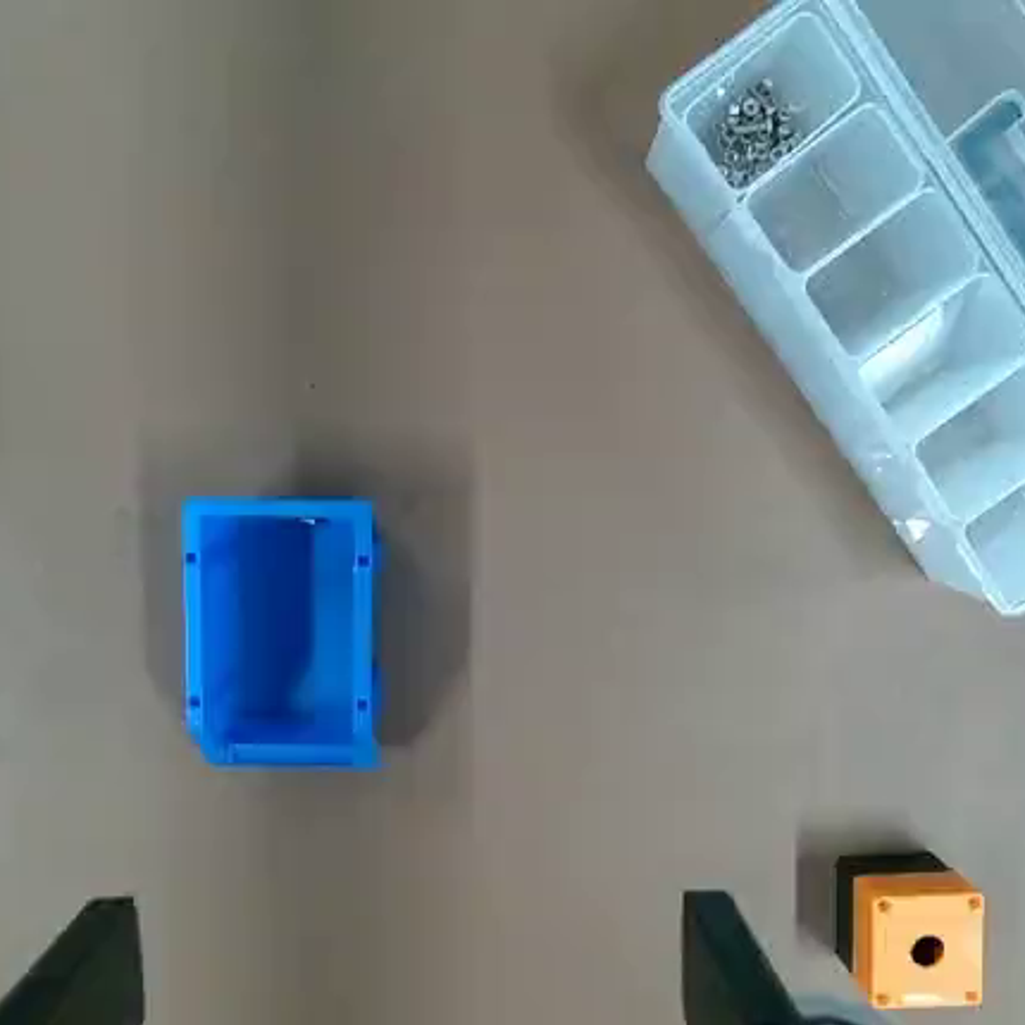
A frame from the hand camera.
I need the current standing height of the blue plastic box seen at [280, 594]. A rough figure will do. 8cm
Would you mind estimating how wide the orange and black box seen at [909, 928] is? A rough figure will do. 9cm
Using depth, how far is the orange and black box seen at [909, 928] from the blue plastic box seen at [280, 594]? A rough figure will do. 47cm
